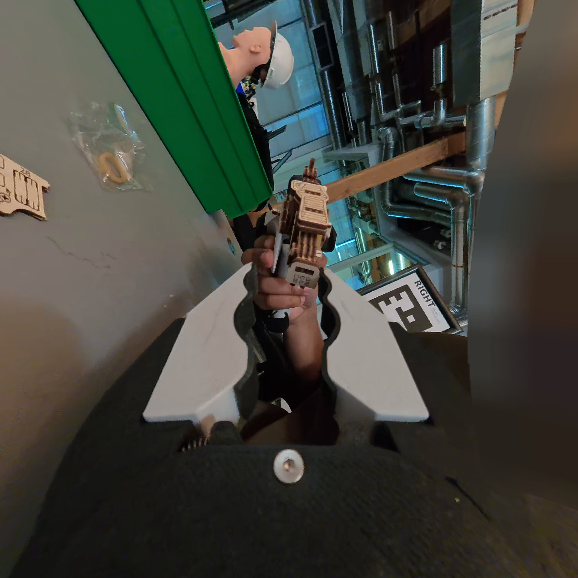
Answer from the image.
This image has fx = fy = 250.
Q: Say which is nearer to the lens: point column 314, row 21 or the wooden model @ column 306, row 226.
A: the wooden model @ column 306, row 226
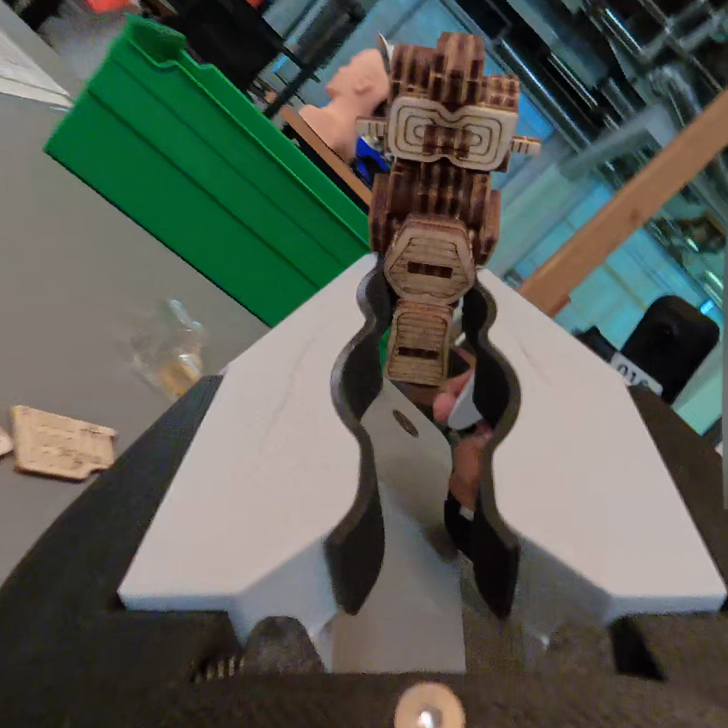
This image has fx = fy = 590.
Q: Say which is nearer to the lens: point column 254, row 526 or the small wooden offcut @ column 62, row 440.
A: point column 254, row 526
